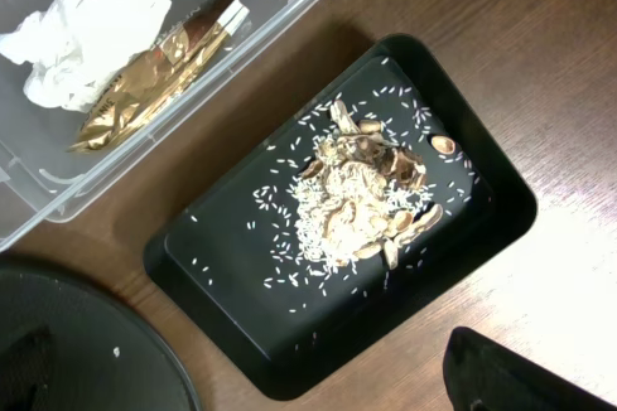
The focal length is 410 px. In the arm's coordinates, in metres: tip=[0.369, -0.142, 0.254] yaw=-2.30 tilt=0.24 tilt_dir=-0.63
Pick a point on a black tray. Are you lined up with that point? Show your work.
Black tray: at (289, 330)
Going straight down, the gripper lands at: (257, 181)
Gap right in the picture ≈ 0.030 m
Gap up in the picture ≈ -0.142 m
Picture right, in the arm's axes = (cos(yaw), sin(yaw)) = (cos(-2.30), sin(-2.30)) = (-0.666, -0.746)
Picture up, in the arm's axes = (-sin(yaw), cos(yaw)) = (0.746, -0.666)
Move = gap right × picture right + gap up × picture up = 0.030 × (-0.666, -0.746) + (-0.142) × (0.746, -0.666) = (-0.126, 0.072) m
Goal = tip + move = (0.369, -0.142) + (-0.126, 0.072) = (0.243, -0.070) m
Distance to move = √((-0.126)² + 0.072²) = 0.145 m
Lined up (within 0.02 m)? 0.145 ≥ 0.02, so no
